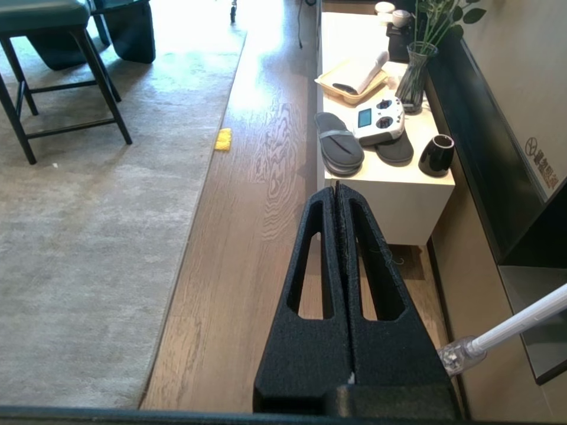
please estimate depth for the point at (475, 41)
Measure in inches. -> around 43.8 in
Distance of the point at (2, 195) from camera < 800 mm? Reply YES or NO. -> NO
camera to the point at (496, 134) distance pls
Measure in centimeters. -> around 97.5 cm
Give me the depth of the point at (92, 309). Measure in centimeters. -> around 122.4 cm
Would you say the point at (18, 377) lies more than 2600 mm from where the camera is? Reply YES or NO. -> NO
